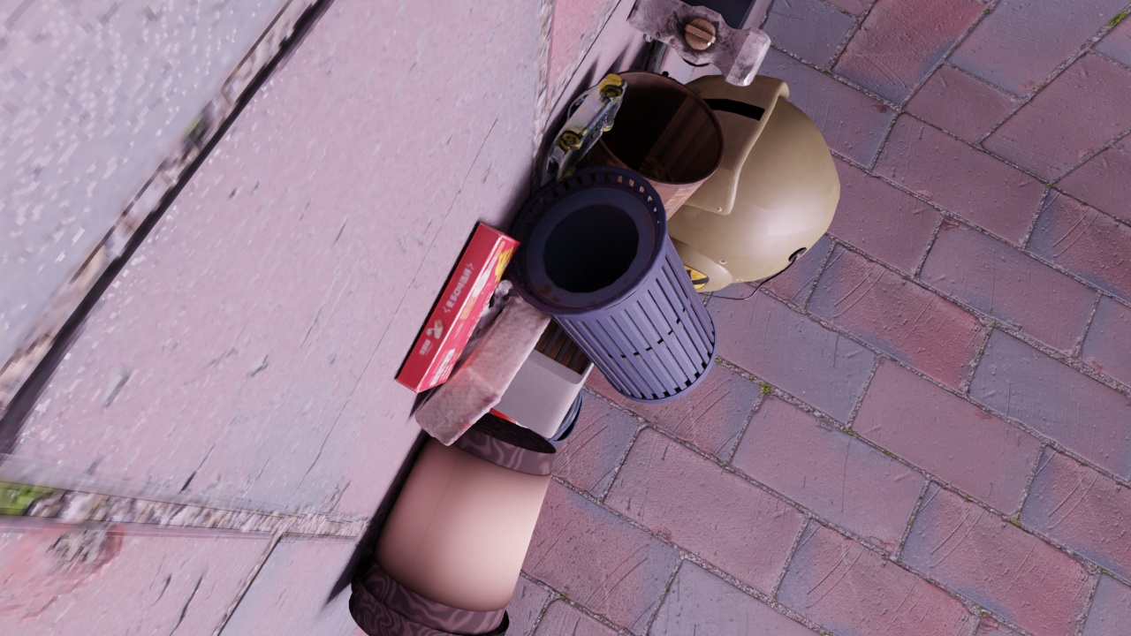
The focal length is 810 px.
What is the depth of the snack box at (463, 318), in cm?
62.8
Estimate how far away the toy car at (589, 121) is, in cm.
67.6
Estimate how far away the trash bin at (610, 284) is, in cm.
76.3
